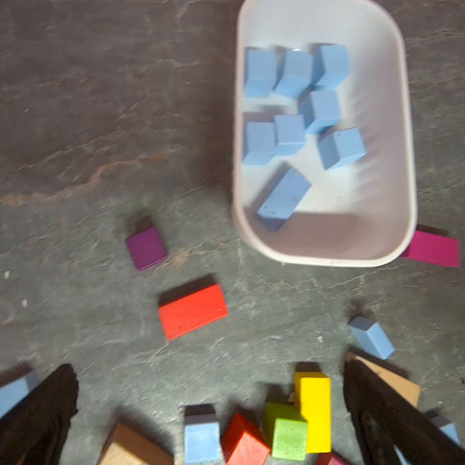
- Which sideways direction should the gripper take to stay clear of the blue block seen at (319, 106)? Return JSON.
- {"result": "left"}
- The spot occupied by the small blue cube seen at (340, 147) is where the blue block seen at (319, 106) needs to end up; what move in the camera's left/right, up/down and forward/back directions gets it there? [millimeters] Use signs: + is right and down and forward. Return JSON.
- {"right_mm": 20, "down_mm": 41, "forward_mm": -3}
